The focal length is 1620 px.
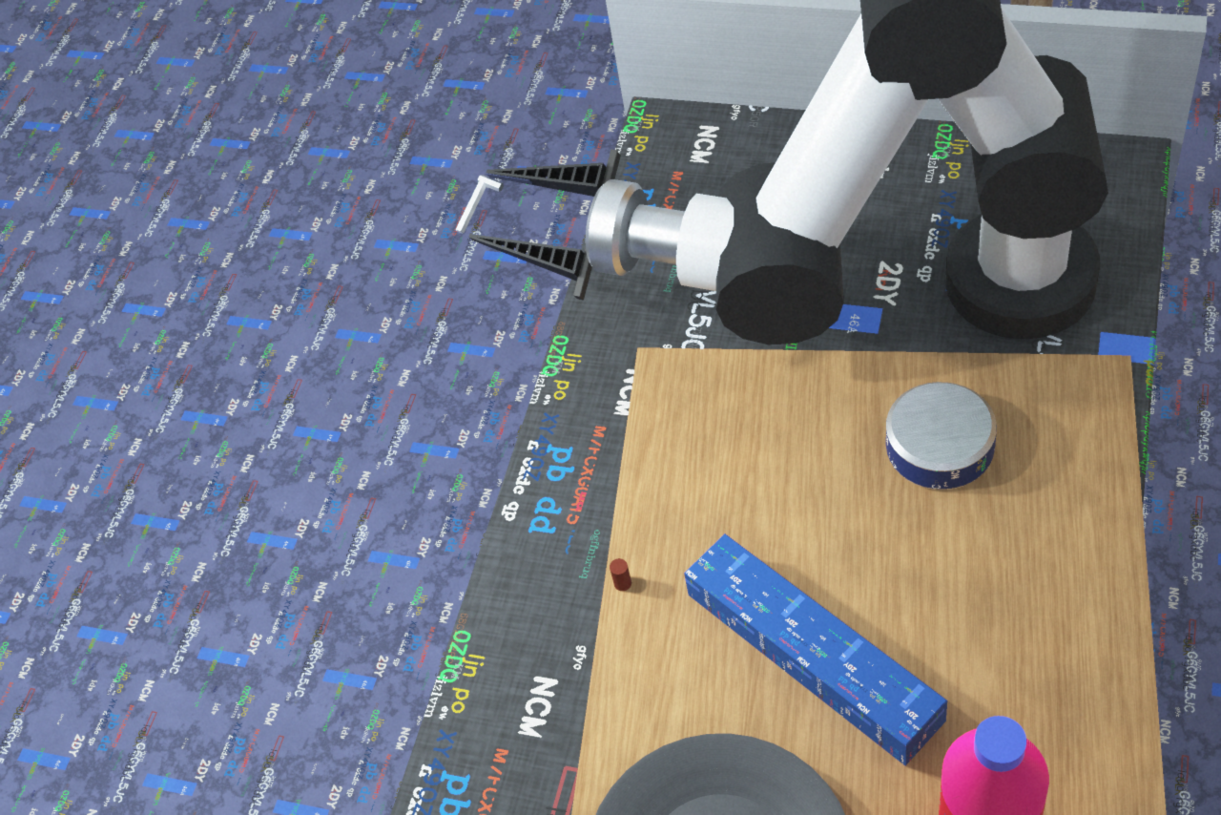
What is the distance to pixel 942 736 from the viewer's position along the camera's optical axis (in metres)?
1.152

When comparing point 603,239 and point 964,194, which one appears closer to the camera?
point 603,239

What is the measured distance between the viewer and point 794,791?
44.49 inches

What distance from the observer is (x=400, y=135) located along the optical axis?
8.133 ft

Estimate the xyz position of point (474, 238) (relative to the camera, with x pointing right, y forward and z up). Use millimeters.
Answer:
(-110, 1316, 137)

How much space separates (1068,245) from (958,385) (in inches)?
5.97

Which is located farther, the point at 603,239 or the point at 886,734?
the point at 603,239

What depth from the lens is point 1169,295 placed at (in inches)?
83.06

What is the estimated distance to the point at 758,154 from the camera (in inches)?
59.56

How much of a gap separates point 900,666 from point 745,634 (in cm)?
12.1

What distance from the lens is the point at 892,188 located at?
146.6 cm

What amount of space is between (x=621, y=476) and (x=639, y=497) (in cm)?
2.6

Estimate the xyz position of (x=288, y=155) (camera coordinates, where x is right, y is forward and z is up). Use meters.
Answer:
(-0.494, 2.487, 0.387)

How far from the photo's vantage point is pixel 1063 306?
132.1 centimetres

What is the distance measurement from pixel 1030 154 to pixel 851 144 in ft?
0.453

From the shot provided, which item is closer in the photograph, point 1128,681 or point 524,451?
point 1128,681

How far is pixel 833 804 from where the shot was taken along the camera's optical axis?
3.659 ft
